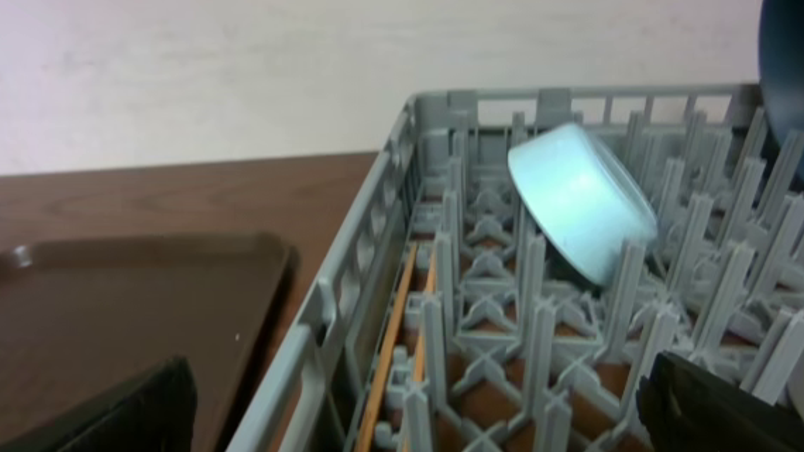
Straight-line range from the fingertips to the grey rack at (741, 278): 233mm.
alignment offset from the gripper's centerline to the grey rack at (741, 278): Right 177mm; down 56mm.
